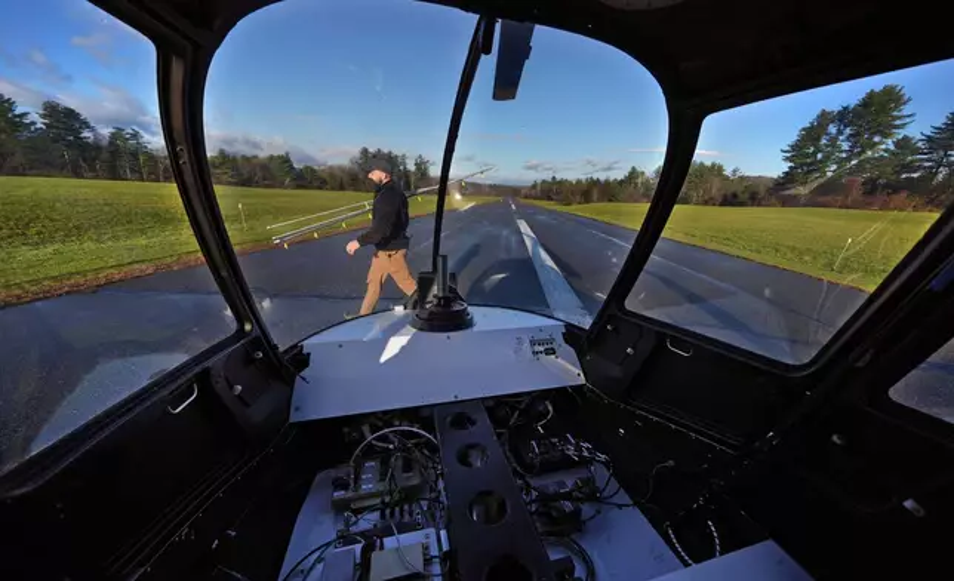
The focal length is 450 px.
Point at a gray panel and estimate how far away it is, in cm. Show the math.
Pixel: (430, 365)
Edges: (297, 383), (572, 350)
Size in pixels = sqrt((572 - 297)^2 + (383 - 350)^2) = 277 px
Real size ≈ 75.9 cm
Distance = focal length * real size / size in pixels = 450 * 75.9 / 277 = 123.3 cm
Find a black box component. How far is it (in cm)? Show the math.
Pixel: (377, 482)
Edges: (332, 491), (421, 473)
Size in pixels = sqrt((421 - 332)^2 + (491 - 473)^2) = 91 px
Real size ≈ 22.1 cm
Distance = focal length * real size / size in pixels = 450 * 22.1 / 91 = 109.3 cm
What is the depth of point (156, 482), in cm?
82.2
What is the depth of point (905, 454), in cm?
75.0
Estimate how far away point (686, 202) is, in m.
1.156
